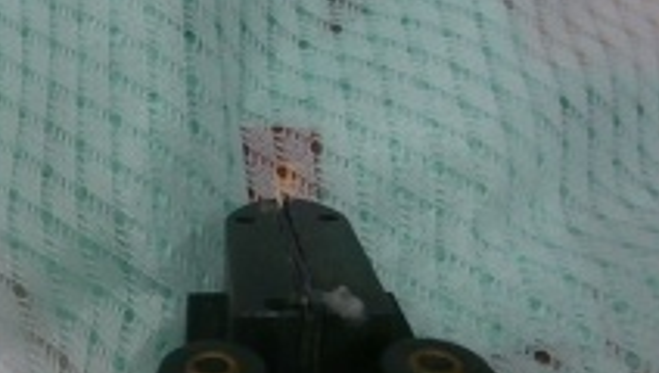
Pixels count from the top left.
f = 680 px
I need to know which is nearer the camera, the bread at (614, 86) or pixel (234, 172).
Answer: Not in view
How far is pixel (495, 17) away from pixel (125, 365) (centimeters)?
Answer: 11.0 cm
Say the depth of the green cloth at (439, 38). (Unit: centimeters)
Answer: 14.3 cm
